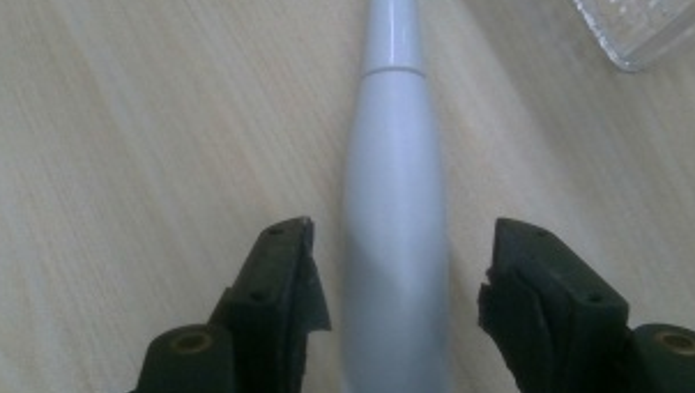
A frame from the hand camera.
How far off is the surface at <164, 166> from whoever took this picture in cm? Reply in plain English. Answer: The distance from the camera to the surface at <164, 166> comes out to 13.2 centimetres.
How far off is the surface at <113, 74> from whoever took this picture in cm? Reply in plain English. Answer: The distance from the camera to the surface at <113, 74> comes out to 13.6 centimetres.
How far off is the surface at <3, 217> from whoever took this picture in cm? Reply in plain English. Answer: The distance from the camera to the surface at <3, 217> comes out to 13.1 centimetres.
